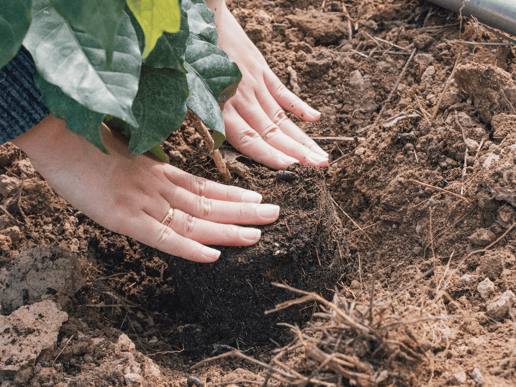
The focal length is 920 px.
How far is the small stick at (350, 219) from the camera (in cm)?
68.0
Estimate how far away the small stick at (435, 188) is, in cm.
64.1
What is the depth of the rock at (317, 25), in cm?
76.1
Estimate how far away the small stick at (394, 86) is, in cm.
71.6
